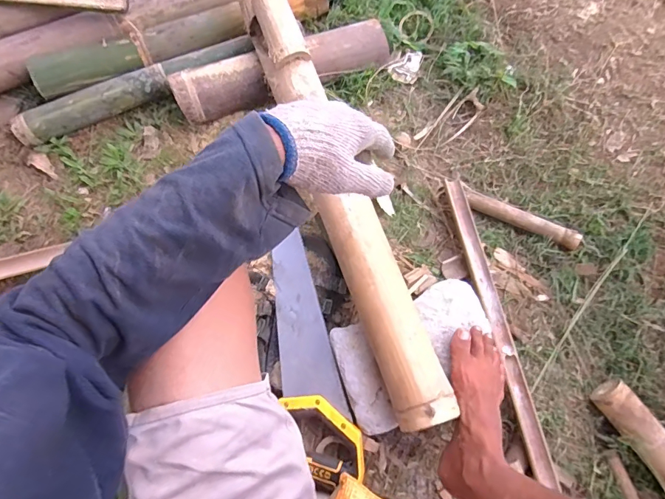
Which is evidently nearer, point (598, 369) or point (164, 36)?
point (598, 369)

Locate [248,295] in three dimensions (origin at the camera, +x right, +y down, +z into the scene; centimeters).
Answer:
(-8.2, 4.5, 41.0)

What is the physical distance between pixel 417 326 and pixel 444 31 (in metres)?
0.683

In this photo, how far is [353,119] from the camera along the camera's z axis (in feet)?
1.180

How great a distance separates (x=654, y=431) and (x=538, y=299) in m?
0.265

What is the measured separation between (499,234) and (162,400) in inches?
26.30

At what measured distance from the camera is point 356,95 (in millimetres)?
862

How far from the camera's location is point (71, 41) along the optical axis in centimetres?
81.7

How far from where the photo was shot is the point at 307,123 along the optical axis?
32.6 centimetres

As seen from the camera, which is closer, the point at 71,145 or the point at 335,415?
the point at 335,415

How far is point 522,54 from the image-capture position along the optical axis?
854 mm

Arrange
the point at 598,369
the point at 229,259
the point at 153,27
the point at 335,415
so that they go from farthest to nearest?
the point at 153,27 > the point at 598,369 > the point at 335,415 > the point at 229,259

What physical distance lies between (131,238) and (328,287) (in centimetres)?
46.2

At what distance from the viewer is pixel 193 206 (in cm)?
31.2

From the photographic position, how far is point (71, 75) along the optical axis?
813 millimetres

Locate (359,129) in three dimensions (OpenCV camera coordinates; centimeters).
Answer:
(2.4, -10.6, 36.2)

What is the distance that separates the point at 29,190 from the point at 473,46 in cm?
95.6

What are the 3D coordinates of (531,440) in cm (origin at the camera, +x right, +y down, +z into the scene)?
(33.0, 31.7, 69.7)

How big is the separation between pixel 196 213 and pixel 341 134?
0.133m

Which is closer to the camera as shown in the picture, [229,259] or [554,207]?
[229,259]

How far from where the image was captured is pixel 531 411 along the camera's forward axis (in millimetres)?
714

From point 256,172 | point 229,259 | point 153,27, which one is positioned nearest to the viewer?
point 256,172

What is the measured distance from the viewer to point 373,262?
25.21 inches
